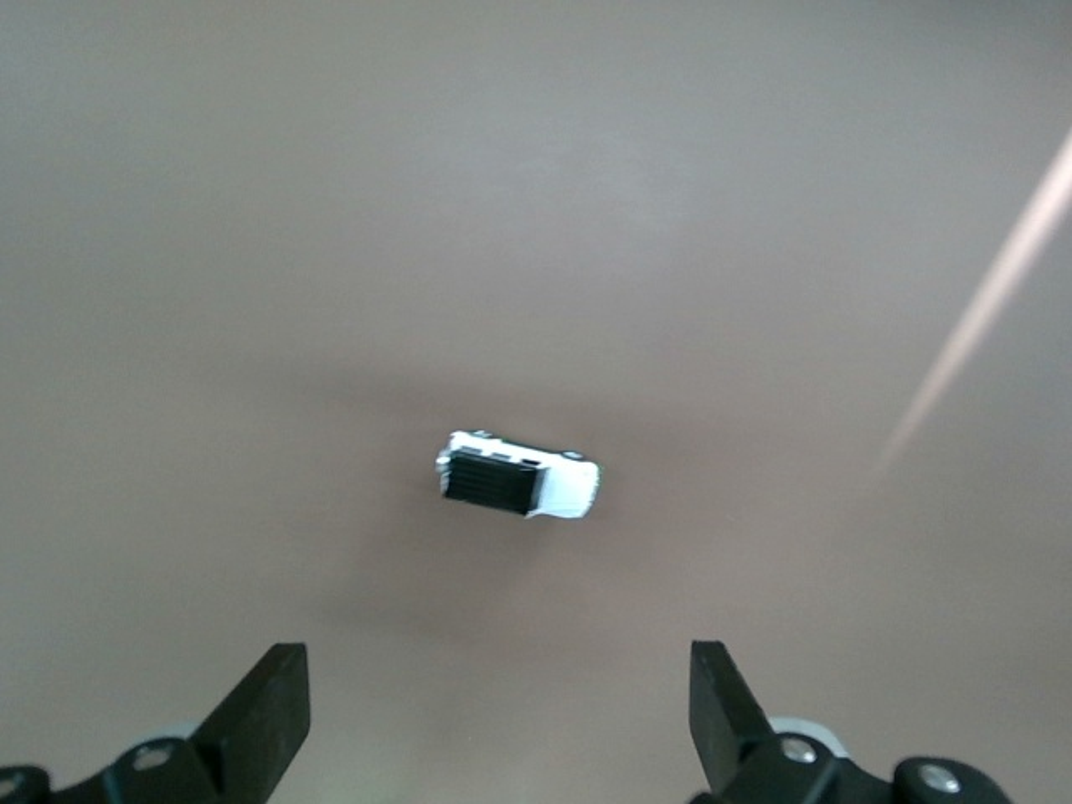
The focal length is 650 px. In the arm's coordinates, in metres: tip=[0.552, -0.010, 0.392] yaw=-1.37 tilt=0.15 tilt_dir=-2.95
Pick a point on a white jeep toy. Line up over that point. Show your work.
White jeep toy: pixel (518, 476)
Where the gripper would land: (528, 372)
Gap right in the picture ≈ -0.009 m
Gap up in the picture ≈ -0.076 m
Picture right, in the arm's axes = (cos(yaw), sin(yaw)) = (cos(-1.37), sin(-1.37)) = (0.199, -0.980)
Picture up, in the arm's axes = (-sin(yaw), cos(yaw)) = (0.980, 0.199)
Move = gap right × picture right + gap up × picture up = -0.009 × (0.199, -0.980) + (-0.076) × (0.980, 0.199) = (-0.076, -0.006) m
Target = tip + move = (0.552, -0.010) + (-0.076, -0.006) = (0.476, -0.016) m
Distance to move = √((-0.076)² + (-0.006)²) = 0.076 m
Lined up before the move (within 0.02 m)? 0.076 ≥ 0.02, so no
